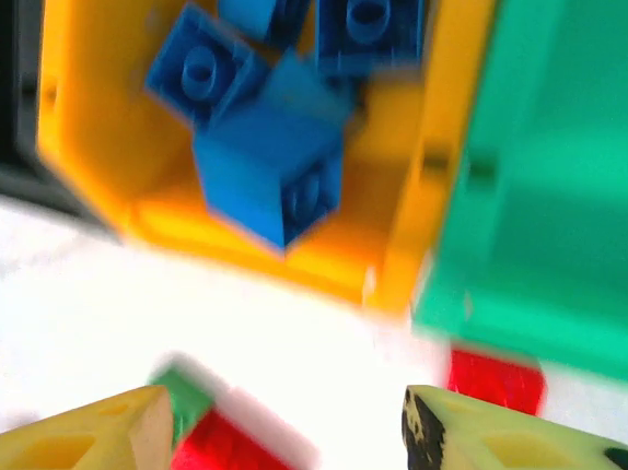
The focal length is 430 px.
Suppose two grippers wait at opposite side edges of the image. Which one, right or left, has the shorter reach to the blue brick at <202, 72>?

Left

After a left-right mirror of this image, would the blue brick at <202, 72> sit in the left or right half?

Right

